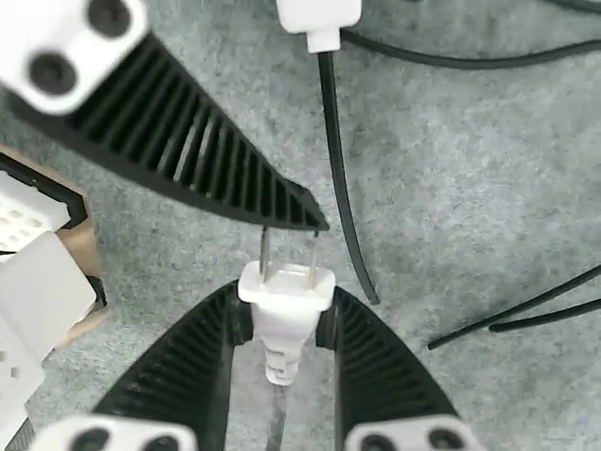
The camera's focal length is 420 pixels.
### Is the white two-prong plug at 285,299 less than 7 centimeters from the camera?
no

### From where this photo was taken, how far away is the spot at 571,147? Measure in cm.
17.1

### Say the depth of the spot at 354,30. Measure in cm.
16.1

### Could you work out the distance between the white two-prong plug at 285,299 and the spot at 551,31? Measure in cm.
13.6

